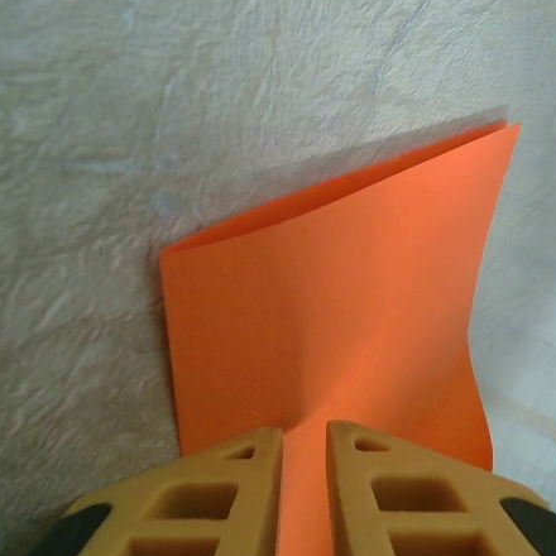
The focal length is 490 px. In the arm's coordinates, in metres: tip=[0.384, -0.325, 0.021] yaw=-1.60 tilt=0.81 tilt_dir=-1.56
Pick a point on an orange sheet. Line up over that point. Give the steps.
Orange sheet: at (319, 307)
Spot straight below the gripper: (289, 436)
Offset right in the picture ≈ 0.006 m
Offset up in the picture ≈ 0.026 m
Picture right, in the arm's axes = (cos(yaw), sin(yaw)) = (cos(-1.60), sin(-1.60)) = (-0.029, -1.000)
Picture up, in the arm's axes = (-sin(yaw), cos(yaw)) = (1.000, -0.029)
Move = offset right × picture right + offset up × picture up = 0.006 × (-0.029, -1.000) + 0.026 × (1.000, -0.029) = (0.026, -0.007) m
New position = tip + move = (0.384, -0.325) + (0.026, -0.007) = (0.410, -0.332) m
Distance to move = √(0.026² + (-0.007)²) = 0.027 m
Lined up already (within 0.02 m)? 0.027 ≥ 0.02, so no
